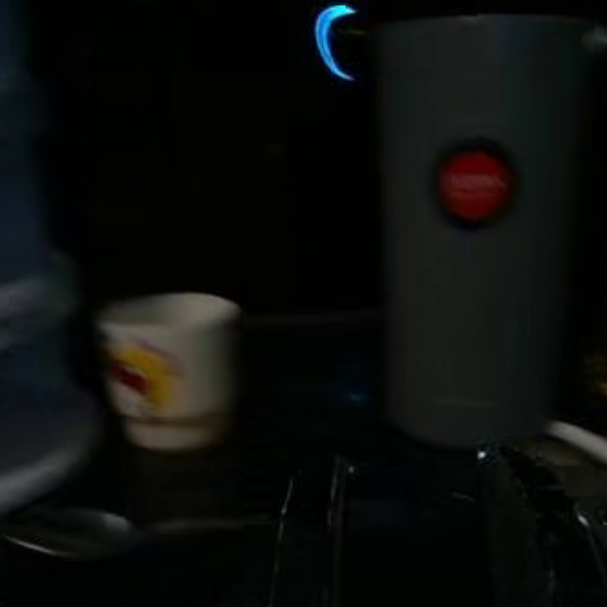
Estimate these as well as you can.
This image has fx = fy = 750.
Query: If this image were shown on a transparent display and viewed from its front, is the grey jug to the right or left of the white paper cup?
Result: Right.
Query: After rotating the picture a whole turn, is the white paper cup on the left or right of the grey jug?
Result: Left.
Query: If the image is revealed gradually from the bottom up, which of the grey jug or the white paper cup appears last?
Result: The grey jug.
